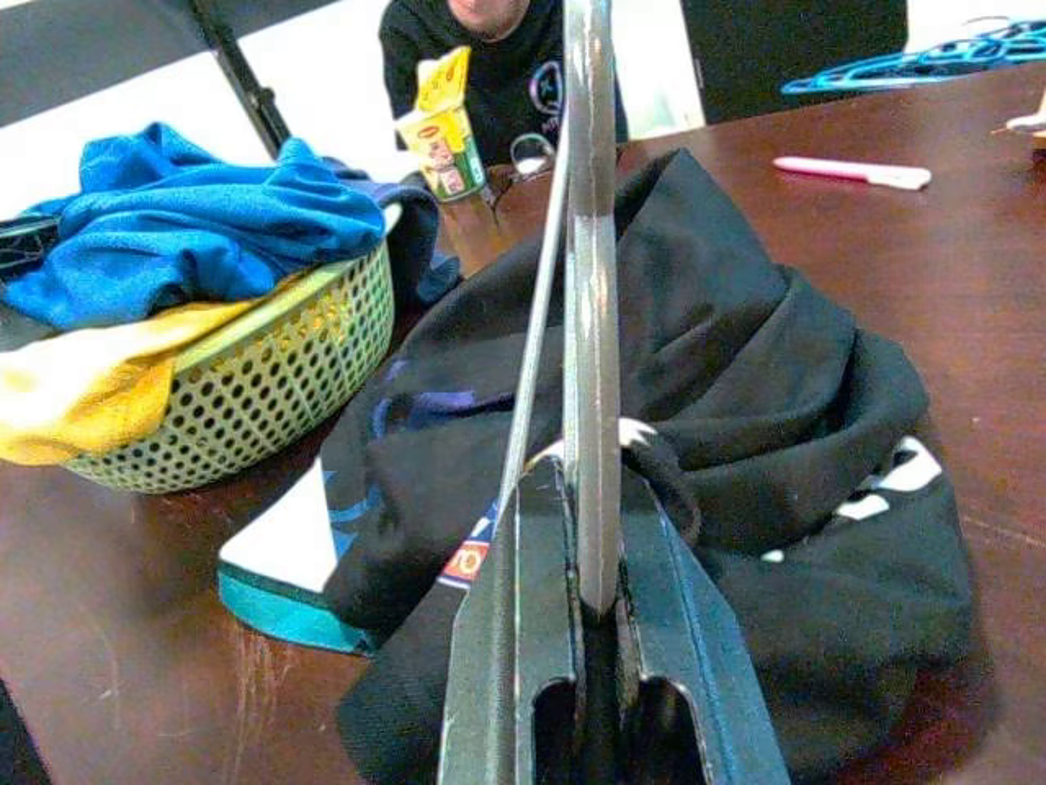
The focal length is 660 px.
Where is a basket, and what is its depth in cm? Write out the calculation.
Position in the image: (270, 375)
Edge pixels: (95, 481), (393, 301)
Apparent span = √((393 - 95)² + (481 - 301)²) = 348 px
True span ≈ 19.3 cm
Distance = focal length · true span / apparent span = 660 · 19.3 / 348 = 36.6 cm
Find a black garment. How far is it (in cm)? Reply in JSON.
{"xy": [782, 408], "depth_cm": 19.5}
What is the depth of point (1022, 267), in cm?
28.9
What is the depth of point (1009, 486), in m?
0.203
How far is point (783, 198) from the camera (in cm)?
43.6
